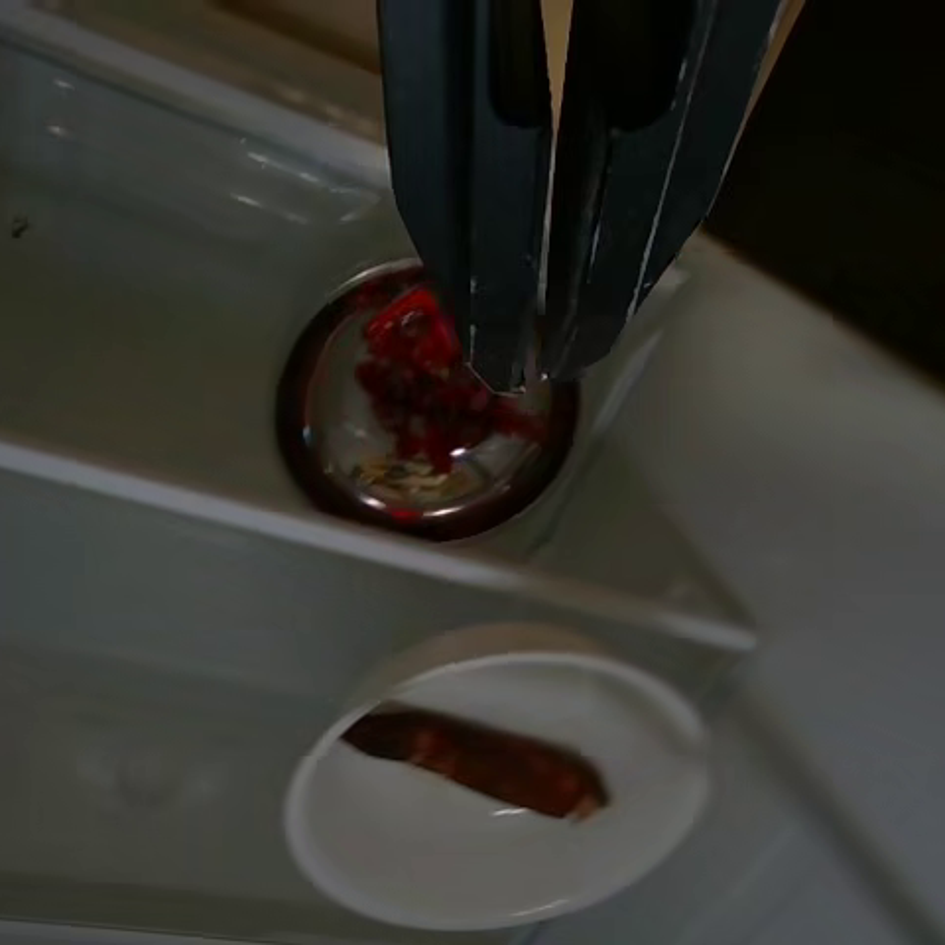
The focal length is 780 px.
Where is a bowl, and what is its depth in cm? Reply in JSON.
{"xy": [408, 847], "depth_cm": 28.6}
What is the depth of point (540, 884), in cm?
29.3
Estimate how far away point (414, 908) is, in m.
0.28
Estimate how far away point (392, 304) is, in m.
0.41
